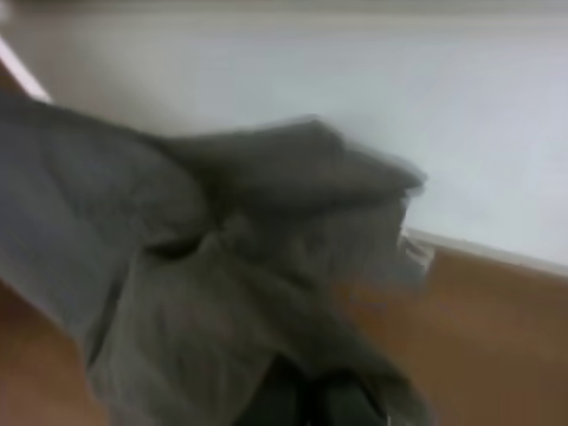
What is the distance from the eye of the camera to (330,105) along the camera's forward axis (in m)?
0.539

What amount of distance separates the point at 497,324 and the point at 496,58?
1.183 ft

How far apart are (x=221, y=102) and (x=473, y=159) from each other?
0.399 m

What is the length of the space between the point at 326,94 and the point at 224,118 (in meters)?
0.215

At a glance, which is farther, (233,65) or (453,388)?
(233,65)

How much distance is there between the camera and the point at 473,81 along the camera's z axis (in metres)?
0.415

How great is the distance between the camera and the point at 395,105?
48.6 cm

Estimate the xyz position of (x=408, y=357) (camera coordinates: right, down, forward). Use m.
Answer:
(0.175, 0.203, 0.527)

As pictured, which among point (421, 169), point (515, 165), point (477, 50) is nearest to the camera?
point (477, 50)

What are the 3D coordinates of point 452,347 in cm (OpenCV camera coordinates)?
(23.6, 18.8, 52.2)

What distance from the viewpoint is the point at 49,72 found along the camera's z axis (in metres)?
0.831

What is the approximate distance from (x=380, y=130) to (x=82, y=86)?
0.634 meters

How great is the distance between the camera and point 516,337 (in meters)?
0.509

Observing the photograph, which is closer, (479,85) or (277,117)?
(479,85)

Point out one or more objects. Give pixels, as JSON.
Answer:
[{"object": "shorts", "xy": [194, 284]}]

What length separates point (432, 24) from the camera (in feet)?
1.292

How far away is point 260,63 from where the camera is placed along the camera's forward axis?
0.541 m

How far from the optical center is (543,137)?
0.422 metres
